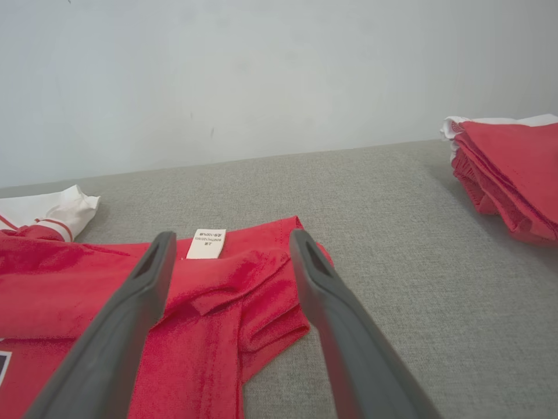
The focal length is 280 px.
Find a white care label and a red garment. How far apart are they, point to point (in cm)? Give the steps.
White care label: at (207, 245), depth ≈ 22.3 cm
Red garment: at (532, 178), depth ≈ 19.0 cm
Difference in the image plane ≈ 23.8 cm
Depth difference = 22.3 - 19.0 = 3.3 cm
Total distance = √(difference in the image plane² + depth difference²) = √(23.8² + 3.3²) = 24.0 cm
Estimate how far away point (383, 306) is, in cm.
17.6
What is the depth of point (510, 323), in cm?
15.6
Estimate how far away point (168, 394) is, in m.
0.141
